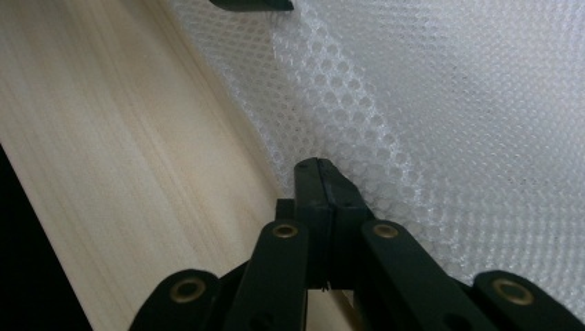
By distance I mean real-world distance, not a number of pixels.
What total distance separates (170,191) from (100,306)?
0.153 ft

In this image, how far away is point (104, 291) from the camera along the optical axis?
4.16 inches

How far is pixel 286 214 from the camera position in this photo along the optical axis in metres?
0.076

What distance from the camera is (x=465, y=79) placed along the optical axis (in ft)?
0.351

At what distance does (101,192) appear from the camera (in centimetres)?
11.1

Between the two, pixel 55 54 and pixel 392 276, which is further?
pixel 55 54

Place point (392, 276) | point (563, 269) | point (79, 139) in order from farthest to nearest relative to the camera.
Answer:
1. point (79, 139)
2. point (563, 269)
3. point (392, 276)

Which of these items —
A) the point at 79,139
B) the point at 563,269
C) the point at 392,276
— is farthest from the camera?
the point at 79,139

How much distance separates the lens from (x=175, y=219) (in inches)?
4.33

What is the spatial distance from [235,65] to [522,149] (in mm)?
106

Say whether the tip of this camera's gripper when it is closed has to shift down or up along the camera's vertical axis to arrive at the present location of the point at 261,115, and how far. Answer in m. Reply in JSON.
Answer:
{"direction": "up", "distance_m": 0.025}

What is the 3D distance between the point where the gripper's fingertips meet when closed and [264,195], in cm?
2.0

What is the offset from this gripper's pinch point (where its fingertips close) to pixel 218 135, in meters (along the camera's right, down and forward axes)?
(-0.037, -0.018, 0.003)

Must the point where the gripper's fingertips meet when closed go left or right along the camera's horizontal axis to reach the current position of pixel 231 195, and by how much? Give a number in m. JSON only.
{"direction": "left", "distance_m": 0.031}

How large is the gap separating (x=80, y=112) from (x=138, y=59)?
0.100 feet

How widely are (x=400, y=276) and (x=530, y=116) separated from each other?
96 mm

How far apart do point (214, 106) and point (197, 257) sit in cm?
5.7

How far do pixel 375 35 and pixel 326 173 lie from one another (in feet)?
0.197

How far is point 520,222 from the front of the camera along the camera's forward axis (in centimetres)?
9.3

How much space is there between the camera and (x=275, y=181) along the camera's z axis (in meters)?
0.110

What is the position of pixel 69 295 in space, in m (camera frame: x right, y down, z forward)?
(-0.083, 0.049, 0.111)

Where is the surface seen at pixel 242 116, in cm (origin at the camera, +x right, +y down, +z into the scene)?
(-1.9, -1.9, 11.6)

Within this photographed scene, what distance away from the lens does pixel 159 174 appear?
0.113 m

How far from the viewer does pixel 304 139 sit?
92 millimetres

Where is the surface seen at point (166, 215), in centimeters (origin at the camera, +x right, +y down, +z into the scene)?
(-4.6, 1.9, 11.0)

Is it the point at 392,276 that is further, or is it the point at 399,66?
the point at 399,66
